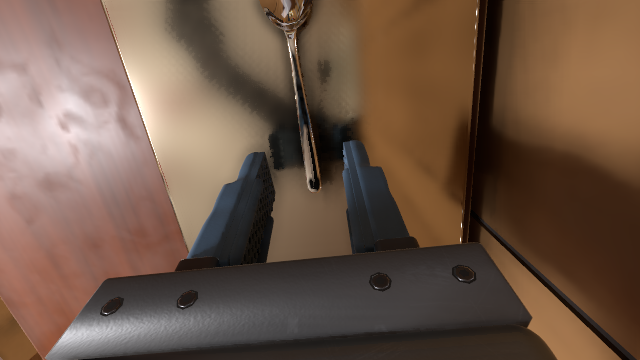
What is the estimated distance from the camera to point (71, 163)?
19.0 cm

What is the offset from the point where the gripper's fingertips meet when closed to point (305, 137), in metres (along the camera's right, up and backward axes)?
(-0.002, 0.019, -0.011)

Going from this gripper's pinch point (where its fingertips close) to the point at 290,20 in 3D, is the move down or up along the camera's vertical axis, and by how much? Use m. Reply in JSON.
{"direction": "up", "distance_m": 0.076}

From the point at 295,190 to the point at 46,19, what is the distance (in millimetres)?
175

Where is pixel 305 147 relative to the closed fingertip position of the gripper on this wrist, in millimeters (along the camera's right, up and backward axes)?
(-2, 14, -14)

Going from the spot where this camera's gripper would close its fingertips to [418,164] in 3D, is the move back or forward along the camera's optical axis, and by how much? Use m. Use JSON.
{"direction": "forward", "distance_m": 0.022}

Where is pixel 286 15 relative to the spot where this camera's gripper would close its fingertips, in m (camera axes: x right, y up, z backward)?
(-0.010, 0.079, 0.011)

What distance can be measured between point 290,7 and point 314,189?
0.337ft

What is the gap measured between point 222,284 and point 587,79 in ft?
0.52

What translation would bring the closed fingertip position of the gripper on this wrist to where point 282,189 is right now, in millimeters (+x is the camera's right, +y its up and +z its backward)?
(-18, -13, -29)

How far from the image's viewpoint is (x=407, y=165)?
175mm

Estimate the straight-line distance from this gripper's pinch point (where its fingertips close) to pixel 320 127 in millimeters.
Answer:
30

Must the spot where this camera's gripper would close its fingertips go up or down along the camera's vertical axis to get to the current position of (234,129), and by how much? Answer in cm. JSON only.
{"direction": "up", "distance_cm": 2.5}

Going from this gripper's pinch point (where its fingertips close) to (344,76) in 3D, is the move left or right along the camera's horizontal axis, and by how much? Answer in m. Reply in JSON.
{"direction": "right", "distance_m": 0.021}

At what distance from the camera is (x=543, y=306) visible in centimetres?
15.6

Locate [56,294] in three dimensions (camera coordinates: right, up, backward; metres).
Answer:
(-0.222, -0.097, -0.232)

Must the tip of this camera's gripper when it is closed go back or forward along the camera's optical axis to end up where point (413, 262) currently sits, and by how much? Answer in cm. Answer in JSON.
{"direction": "back", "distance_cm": 9.1}

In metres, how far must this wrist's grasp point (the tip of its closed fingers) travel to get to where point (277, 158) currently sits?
0.03

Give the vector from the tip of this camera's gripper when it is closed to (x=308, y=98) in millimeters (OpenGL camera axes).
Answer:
(0, 42, -8)

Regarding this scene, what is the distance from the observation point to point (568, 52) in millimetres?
123
